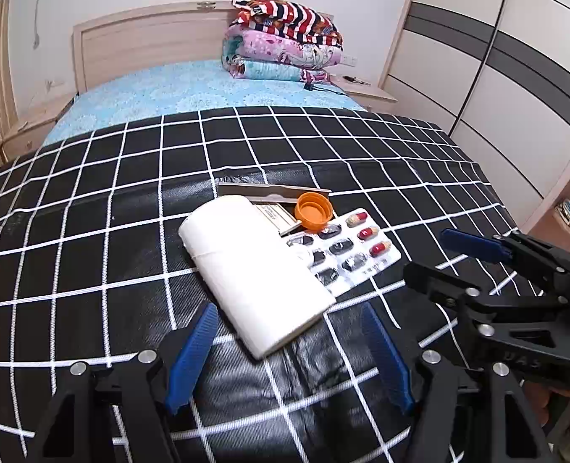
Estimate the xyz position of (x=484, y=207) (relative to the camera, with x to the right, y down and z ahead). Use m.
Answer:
(0.295, -0.038, 0.296)

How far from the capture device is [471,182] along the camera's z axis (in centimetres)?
33.1

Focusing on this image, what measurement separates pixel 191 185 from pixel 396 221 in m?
0.195

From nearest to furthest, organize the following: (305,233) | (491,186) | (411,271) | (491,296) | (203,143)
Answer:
(491,296) < (411,271) < (305,233) < (203,143) < (491,186)

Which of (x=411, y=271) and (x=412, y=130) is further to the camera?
(x=412, y=130)

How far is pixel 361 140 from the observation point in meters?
0.324

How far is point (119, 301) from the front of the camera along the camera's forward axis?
14.2 cm

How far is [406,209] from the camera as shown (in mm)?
250

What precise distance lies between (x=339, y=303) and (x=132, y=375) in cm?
14.1

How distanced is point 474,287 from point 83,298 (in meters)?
0.242

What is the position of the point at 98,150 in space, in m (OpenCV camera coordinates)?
(-0.216, -0.096, 0.231)

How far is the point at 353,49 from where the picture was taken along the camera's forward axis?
1639 millimetres

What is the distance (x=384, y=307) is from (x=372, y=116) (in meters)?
0.338

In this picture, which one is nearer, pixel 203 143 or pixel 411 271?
pixel 411 271

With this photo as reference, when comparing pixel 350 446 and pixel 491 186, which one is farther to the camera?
pixel 491 186

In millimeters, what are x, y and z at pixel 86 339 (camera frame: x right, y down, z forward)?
(-129, 68, 119)

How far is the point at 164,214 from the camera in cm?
19.4

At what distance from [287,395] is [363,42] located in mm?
2280

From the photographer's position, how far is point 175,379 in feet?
0.220

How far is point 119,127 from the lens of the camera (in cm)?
26.1

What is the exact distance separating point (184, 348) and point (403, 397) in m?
0.076

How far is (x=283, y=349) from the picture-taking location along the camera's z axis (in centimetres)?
14.5

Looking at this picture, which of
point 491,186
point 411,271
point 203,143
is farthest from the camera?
point 491,186
